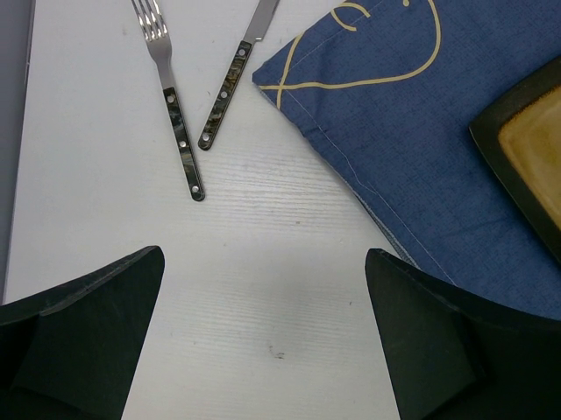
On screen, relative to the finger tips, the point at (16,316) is lower.
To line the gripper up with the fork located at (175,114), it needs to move 95 millimeters to the left.
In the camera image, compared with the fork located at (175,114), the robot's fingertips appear lower.
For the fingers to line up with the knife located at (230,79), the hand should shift 42 millimeters to the left.
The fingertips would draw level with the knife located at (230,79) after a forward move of 236 millimeters.
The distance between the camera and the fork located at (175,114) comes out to 333 millimeters.
